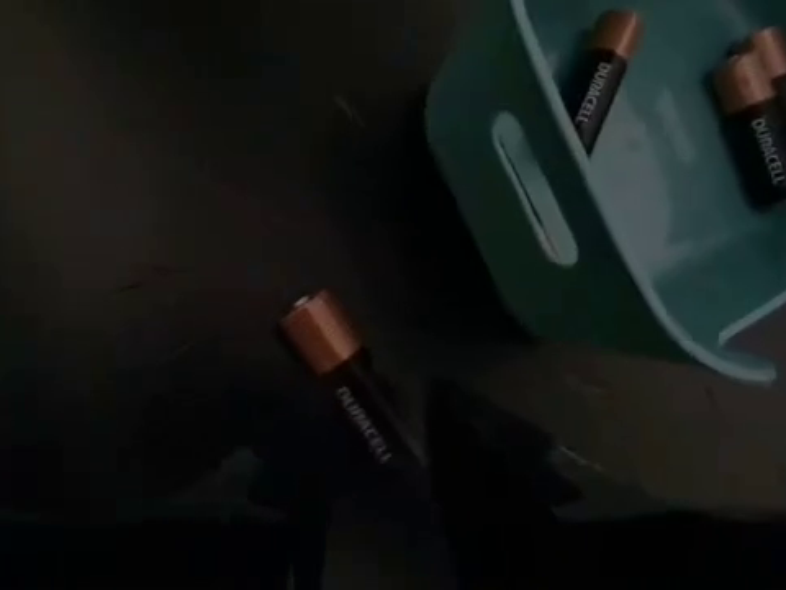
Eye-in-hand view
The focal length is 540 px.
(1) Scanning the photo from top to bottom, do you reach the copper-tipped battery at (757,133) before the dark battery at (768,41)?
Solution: no
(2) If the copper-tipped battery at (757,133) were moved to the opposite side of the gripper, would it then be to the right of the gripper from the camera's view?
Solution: no
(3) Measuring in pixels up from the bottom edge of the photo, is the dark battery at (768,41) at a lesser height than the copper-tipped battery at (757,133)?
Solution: no
